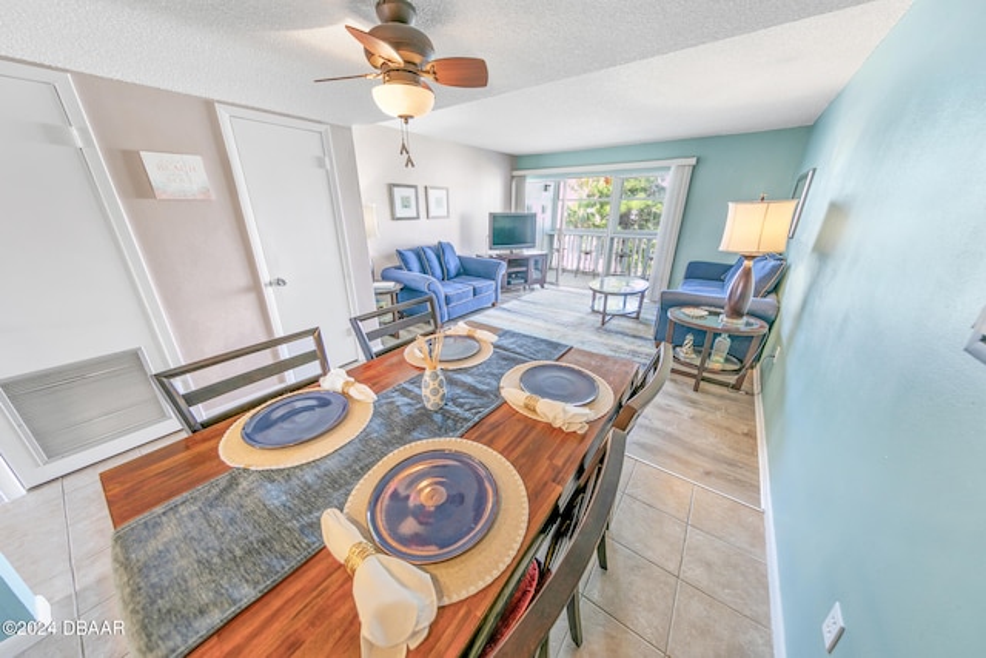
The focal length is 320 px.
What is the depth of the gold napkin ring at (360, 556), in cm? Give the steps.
Opposite edges: (344, 567), (370, 543)
Actual size ≈ 6.8 cm
Size in the image = √((370 - 344)² + (567 - 543)²) = 35 px
Distance = focal length × actual size / size in the image = 320 × 6.8 / 35 = 62.2 cm
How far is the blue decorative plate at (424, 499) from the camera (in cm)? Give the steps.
Opposite edges: (367, 506), (499, 506)
Actual size ≈ 30.0 cm
Size in the image = 499 - 367 = 132 px
Distance = focal length × actual size / size in the image = 320 × 30.0 / 132 = 72.7 cm
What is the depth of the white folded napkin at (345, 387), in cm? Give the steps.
Opposite edges: (320, 379), (376, 396)
Actual size ≈ 21.6 cm
Size in the image = √((376 - 320)² + (396 - 379)²) = 59 px
Distance = focal length × actual size / size in the image = 320 × 21.6 / 59 = 117.2 cm
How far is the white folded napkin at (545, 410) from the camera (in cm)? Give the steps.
Opposite edges: (500, 392), (590, 418)
Actual size ≈ 29.6 cm
Size in the image = √((590 - 500)² + (418 - 392)²) = 94 px
Distance = focal length × actual size / size in the image = 320 × 29.6 / 94 = 100.8 cm
